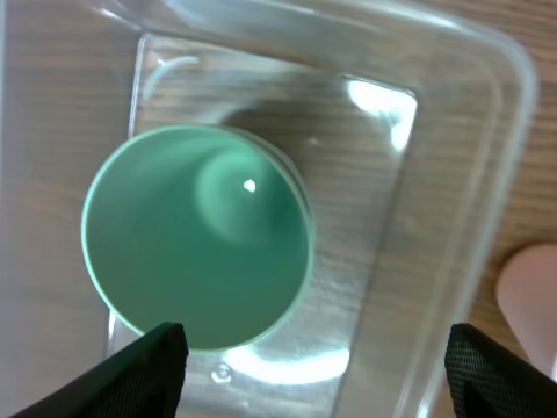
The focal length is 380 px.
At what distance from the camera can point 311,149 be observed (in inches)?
8.57

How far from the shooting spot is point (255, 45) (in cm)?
20.7

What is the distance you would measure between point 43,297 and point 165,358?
0.221m

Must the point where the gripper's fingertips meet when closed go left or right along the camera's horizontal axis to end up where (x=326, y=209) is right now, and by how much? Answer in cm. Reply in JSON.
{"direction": "right", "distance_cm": 2.2}

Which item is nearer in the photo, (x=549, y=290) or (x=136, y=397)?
(x=136, y=397)

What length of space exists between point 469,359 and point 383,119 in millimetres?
156

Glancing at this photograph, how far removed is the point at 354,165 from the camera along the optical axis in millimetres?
217

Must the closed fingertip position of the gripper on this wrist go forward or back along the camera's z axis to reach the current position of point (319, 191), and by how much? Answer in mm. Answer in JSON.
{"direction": "forward", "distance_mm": 129}

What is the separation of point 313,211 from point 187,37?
121 mm

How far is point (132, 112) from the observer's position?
225 mm

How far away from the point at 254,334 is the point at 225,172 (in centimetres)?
10.8

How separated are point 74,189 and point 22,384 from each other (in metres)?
0.154

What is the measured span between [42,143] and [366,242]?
20.4 centimetres

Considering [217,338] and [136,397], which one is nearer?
[136,397]

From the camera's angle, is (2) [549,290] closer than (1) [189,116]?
Yes

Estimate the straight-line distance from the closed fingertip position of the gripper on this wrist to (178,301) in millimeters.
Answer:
84

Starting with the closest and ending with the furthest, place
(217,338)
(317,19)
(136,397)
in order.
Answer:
(136,397) < (217,338) < (317,19)

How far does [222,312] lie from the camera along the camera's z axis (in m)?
0.160

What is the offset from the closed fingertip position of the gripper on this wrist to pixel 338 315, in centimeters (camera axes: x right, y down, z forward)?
(3.1, 3.4, 14.7)

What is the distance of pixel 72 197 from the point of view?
0.797 ft

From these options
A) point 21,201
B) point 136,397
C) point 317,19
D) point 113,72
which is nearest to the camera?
point 136,397

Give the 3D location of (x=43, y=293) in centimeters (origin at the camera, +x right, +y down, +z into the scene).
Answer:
(-15.5, 5.6, 26.2)

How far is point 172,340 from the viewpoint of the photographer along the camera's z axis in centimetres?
9.1

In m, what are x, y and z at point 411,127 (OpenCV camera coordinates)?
(0.076, -0.047, 0.208)

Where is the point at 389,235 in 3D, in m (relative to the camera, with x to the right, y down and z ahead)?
(0.068, 0.016, 0.225)

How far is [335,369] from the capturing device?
252mm

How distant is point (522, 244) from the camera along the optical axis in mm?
216
